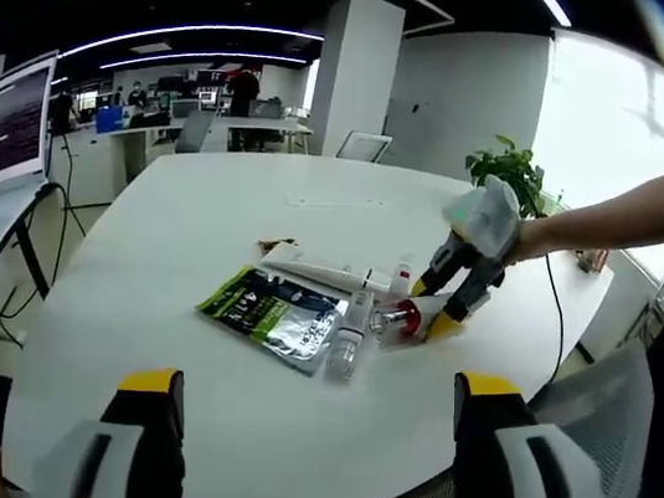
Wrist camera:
Please compute the straight-line distance between the surface at (408, 380) and the surface at (176, 82). Roughly is fine.
Answer:
6105 mm
When you look at this photo, can you tell me which of the two, the surface at (277, 416) or the surface at (370, 93), is positioned farther away from the camera that took it?
Answer:
the surface at (370, 93)
distance from camera to the surface at (408, 380)? Roughly is fine.
Answer:
255 mm
